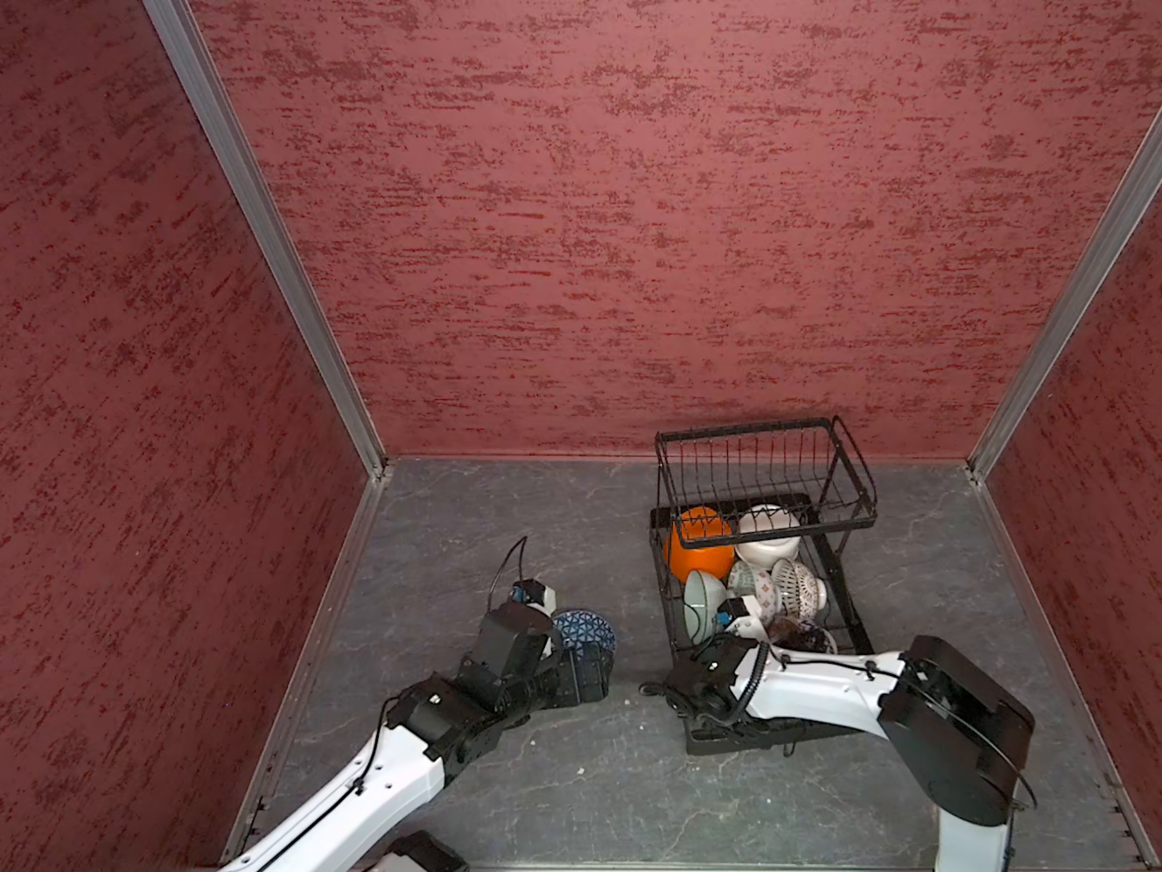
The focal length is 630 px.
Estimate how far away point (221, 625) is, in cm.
83.1
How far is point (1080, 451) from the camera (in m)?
1.000
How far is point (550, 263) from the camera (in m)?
0.956
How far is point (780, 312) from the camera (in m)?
1.020
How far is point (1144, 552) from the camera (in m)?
0.874
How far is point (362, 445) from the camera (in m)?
1.226
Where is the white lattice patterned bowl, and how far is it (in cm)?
(799, 594), 92.2 cm
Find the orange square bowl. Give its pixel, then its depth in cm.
(719, 563), 101.2 cm
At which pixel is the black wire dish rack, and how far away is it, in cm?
(719, 489), 92.7 cm
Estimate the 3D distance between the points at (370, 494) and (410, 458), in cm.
10.6
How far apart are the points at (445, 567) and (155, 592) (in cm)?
41.4
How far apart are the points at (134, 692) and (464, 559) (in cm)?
48.5
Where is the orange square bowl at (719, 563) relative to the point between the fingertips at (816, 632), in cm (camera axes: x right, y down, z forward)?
-11.4, -8.3, 15.9
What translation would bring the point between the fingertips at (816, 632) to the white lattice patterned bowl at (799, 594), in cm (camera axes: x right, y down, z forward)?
-0.8, -4.3, 6.9
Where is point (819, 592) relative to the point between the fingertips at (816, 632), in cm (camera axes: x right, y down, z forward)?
2.9, -4.3, 9.7
